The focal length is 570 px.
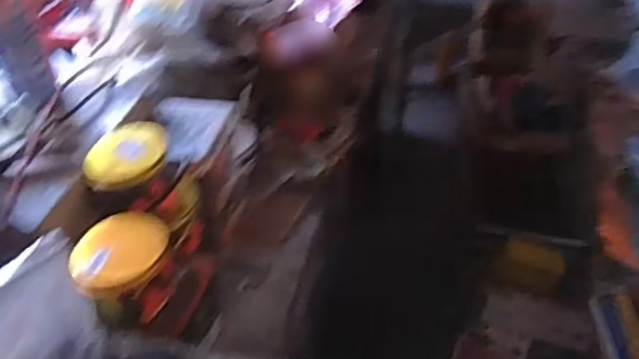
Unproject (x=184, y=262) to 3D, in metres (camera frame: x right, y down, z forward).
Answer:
(-0.139, 0.084, 0.583)

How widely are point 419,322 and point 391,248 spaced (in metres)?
0.196

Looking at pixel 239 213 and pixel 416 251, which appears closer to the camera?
pixel 239 213

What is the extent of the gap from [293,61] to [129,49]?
0.851 feet

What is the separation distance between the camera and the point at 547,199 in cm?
162.0

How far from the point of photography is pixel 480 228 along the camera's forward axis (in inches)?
61.18

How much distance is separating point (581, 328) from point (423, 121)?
126.3 cm

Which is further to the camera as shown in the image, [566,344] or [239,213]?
[566,344]

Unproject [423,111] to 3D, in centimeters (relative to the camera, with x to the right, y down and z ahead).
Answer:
(42.8, -29.2, 244.6)

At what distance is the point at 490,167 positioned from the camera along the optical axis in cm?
170.9

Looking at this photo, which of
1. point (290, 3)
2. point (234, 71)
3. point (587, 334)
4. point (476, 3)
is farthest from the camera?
point (476, 3)

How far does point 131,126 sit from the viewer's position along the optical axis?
0.623 metres

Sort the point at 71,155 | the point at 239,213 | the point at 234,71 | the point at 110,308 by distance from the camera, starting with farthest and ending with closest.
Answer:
the point at 234,71 → the point at 239,213 → the point at 71,155 → the point at 110,308

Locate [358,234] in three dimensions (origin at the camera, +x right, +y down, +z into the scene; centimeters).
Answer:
(10.0, 14.3, 155.8)

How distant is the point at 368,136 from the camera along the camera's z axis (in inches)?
59.35

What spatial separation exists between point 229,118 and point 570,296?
0.993 meters

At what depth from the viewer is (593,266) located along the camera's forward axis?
1.414m

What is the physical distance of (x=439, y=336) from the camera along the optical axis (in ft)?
4.942

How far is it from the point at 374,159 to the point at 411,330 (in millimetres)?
449

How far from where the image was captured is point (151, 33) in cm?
87.1

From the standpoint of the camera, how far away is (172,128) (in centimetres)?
66.7

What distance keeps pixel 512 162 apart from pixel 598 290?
1.430 feet

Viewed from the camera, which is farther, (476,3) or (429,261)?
(476,3)
